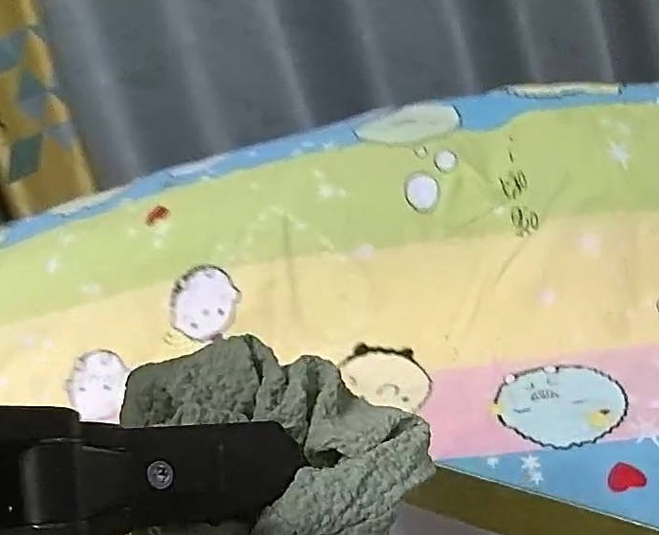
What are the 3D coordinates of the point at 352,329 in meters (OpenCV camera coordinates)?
(0.021, 0.055, 0.523)

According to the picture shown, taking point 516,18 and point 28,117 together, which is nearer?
point 516,18

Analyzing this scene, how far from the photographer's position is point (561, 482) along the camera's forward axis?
324 mm

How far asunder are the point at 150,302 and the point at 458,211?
0.30 metres

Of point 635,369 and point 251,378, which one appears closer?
point 251,378

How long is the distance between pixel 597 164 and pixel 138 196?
471mm

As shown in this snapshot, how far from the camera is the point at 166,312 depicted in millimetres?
551

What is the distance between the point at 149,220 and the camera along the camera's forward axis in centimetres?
57.7

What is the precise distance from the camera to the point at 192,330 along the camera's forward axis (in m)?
0.54

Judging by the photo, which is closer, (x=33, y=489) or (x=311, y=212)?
(x=33, y=489)

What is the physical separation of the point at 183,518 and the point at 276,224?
0.45 meters

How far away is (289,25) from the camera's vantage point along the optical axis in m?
0.88

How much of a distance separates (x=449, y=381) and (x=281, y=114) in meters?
0.59

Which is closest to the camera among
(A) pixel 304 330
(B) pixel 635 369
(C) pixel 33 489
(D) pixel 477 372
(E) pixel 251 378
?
(C) pixel 33 489

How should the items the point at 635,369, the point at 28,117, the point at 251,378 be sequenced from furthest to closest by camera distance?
the point at 28,117
the point at 635,369
the point at 251,378

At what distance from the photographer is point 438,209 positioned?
52.1 centimetres

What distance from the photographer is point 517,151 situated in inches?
20.52

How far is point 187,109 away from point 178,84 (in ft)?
0.15

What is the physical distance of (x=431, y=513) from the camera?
0.915 feet

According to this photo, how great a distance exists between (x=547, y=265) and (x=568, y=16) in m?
0.60

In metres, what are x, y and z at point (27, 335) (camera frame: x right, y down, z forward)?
(-0.330, 0.063, 0.581)

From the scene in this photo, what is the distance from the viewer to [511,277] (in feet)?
1.63

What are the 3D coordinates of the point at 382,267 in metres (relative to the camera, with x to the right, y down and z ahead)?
(0.048, -0.001, 0.523)
